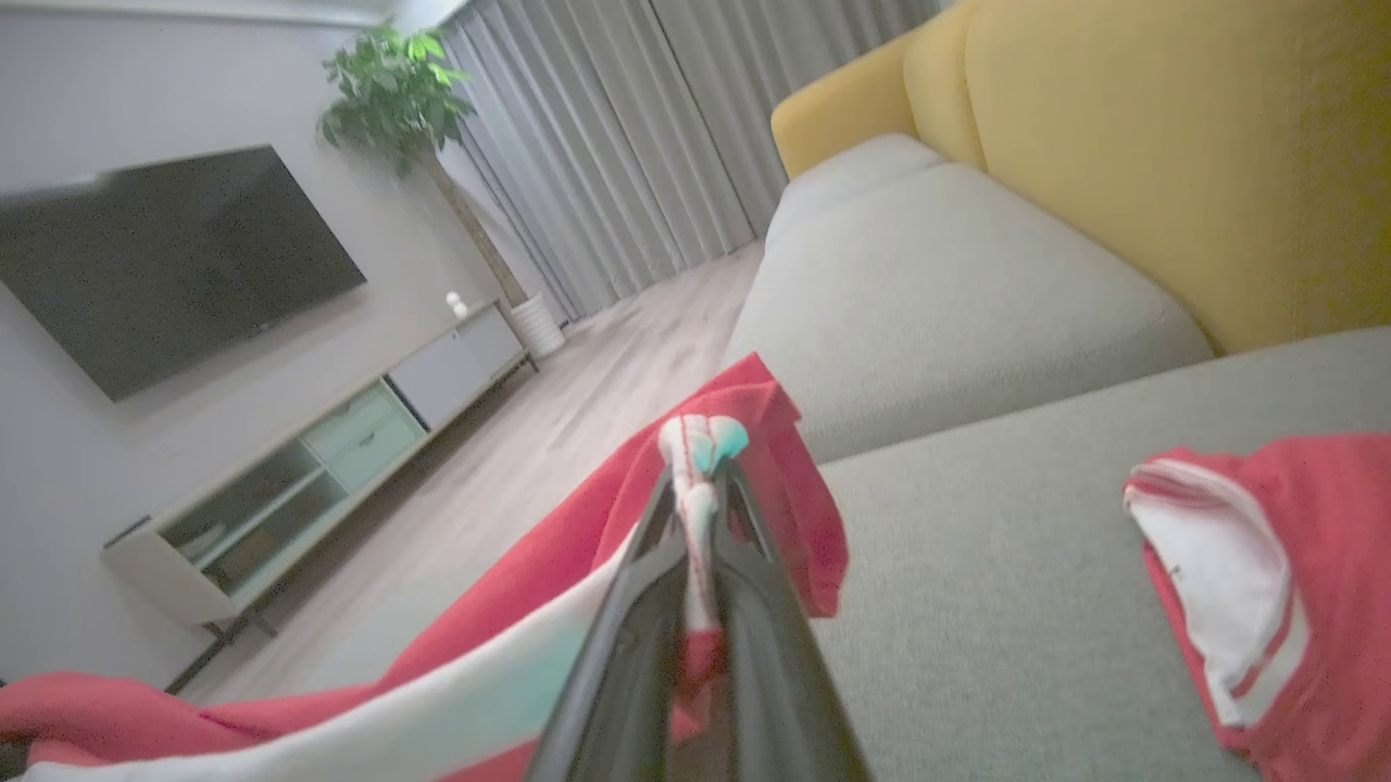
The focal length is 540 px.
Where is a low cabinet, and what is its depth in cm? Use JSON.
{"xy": [305, 479], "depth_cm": 192.1}
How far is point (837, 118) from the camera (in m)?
2.343
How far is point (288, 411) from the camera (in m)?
2.153
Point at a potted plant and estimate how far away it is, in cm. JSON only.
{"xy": [396, 87], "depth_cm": 265.0}
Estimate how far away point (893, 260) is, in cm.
83.4
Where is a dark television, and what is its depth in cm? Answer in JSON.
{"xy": [163, 261], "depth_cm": 184.6}
